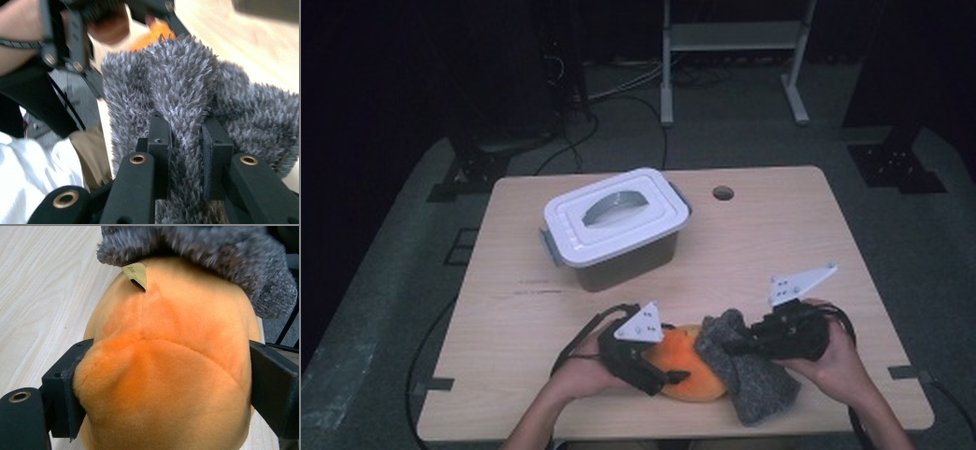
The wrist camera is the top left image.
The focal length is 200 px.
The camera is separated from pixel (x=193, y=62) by 8.4 cm.
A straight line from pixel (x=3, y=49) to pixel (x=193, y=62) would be 36.1 cm long.
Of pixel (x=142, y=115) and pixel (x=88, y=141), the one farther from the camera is pixel (x=88, y=141).
